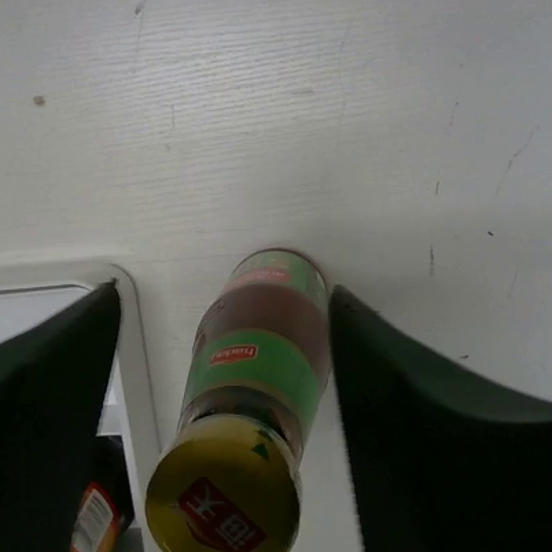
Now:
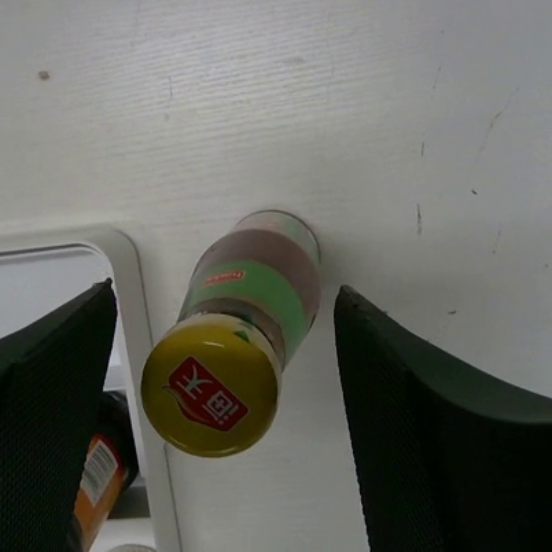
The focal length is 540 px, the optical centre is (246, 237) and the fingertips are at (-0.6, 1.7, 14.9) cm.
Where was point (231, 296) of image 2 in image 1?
[243, 384]
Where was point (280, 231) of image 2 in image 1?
[290, 283]
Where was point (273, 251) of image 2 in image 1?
[284, 313]
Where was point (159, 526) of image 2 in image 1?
out of view
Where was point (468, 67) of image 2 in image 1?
[487, 104]
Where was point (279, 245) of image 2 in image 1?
[290, 303]
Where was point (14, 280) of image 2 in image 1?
[6, 316]
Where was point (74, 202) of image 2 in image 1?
[70, 234]
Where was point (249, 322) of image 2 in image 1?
[265, 422]
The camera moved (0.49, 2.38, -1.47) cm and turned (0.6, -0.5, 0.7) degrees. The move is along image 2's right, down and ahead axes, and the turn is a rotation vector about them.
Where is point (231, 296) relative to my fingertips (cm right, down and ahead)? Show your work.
Same point in image 1: (243, 384)
Lens distortion: small
Without the rotation = (243, 384) rotated by (-0.6, 0.5, -0.7) degrees = (250, 390)
Parallax in y = 390 − 296 = 94 px
Pixels from centre = 390 − 237 = 153 px
Depth = (focal length × move down − pixels from centre × move ahead) ÷ parallax = (540 × 2.38 − 153 × (-1.47)) ÷ 94 = (1285.2 − (-224.91)) ÷ 94 = 1510.11 ÷ 94 = 16.1 cm
Right of the camera = (x − centre x) × depth ÷ focal length = (231 − 246) × 16.1 ÷ 540 = -0.4 cm
Down from the camera = (y − centre y) × depth ÷ focal length = (296 − 237) × 16.1 ÷ 540 = 1.8 cm
From the fingertips = (right, down, depth) − fingertips = (-0.4, 1.8, 16.1) − (-0.6, 1.7, 14.9) = (0.2, 0.1, 1.2) cm
Would closing now pinch that exact spot? maybe
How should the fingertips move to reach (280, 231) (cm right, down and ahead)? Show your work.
Same point in image 1: (290, 283)
Lens distortion: small
Without the rotation = (290, 283) rotated by (-0.6, 0.5, -0.7) degrees = (295, 288)
Parallax in y = 288 − 231 = 57 px
Pixels from centre = 288 − 237 = 51 px
Depth = (focal length × move down − pixels from centre × move ahead) ÷ parallax = (540 × 2.38 − 51 × (-1.47)) ÷ 57 = (1285.2 − (-74.97)) ÷ 57 = 1360.17 ÷ 57 = 23.9 cm
Right of the camera = (x − centre x) × depth ÷ focal length = (280 − 246) × 23.9 ÷ 540 = 1.5 cm
Down from the camera = (y − centre y) × depth ÷ focal length = (231 − 237) × 23.9 ÷ 540 = -0.3 cm
From the fingertips = (right, down, depth) − fingertips = (1.5, -0.3, 23.9) − (-0.6, 1.7, 14.9) = (2.1, -2.0, 9.0) cm
Would closing now pinch that exact spot? no
